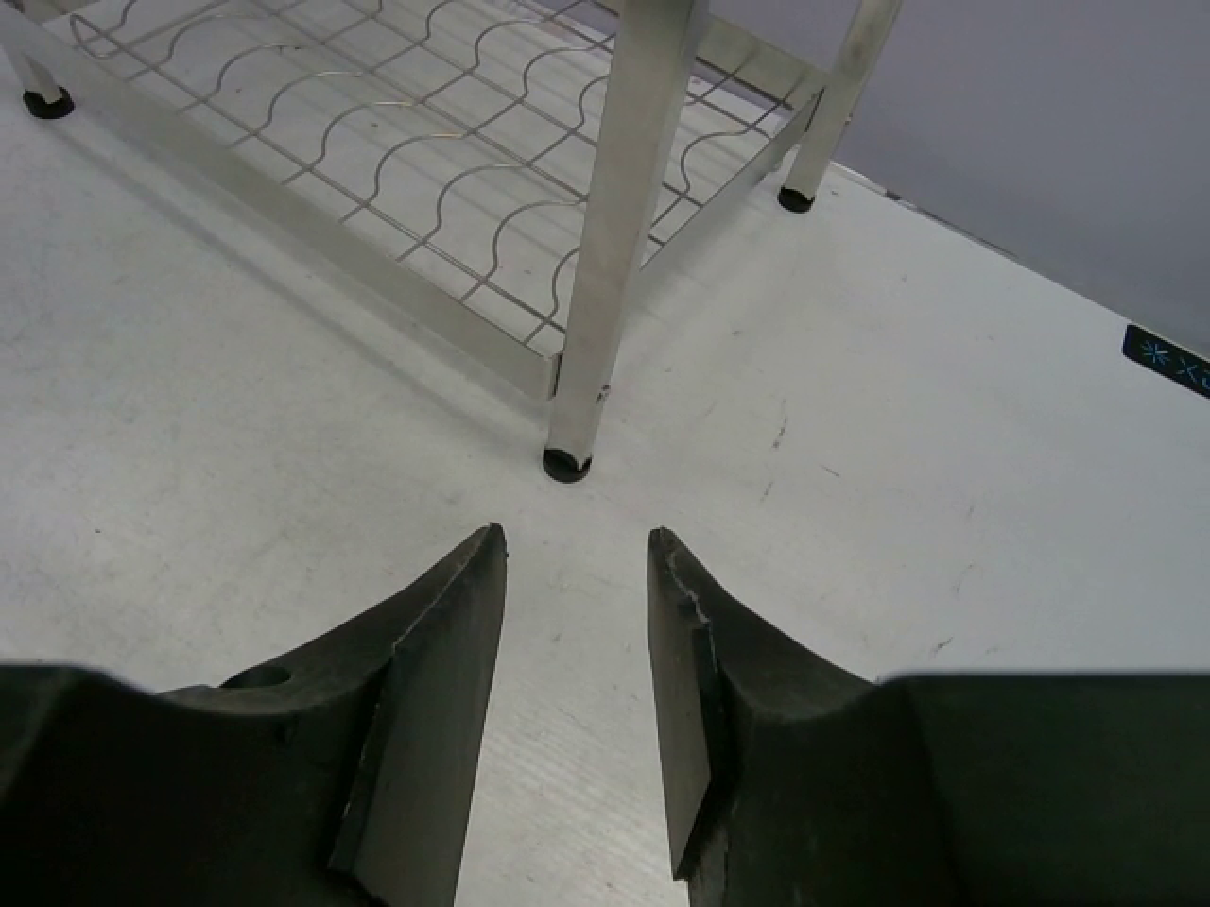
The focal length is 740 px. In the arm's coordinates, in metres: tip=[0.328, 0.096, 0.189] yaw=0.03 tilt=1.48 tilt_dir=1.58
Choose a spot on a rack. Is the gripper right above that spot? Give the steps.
Rack: at (439, 142)
Where the gripper would land: (522, 746)
Offset right in the picture ≈ -0.078 m
Offset up in the picture ≈ 0.359 m
Picture right, in the arm's axes = (cos(yaw), sin(yaw)) = (cos(0.03), sin(0.03)) = (1.000, 0.030)
Picture up, in the arm's axes = (-sin(yaw), cos(yaw)) = (-0.030, 1.000)
Move = offset right × picture right + offset up × picture up = -0.078 × (1.000, 0.030) + 0.359 × (-0.030, 1.000) = (-0.089, 0.357) m
New position = tip + move = (0.328, 0.096) + (-0.089, 0.357) = (0.239, 0.453) m
Length of the move = √((-0.089)² + 0.357²) = 0.368 m
Lined up (within 0.02 m)? 0.368 ≥ 0.02, so no
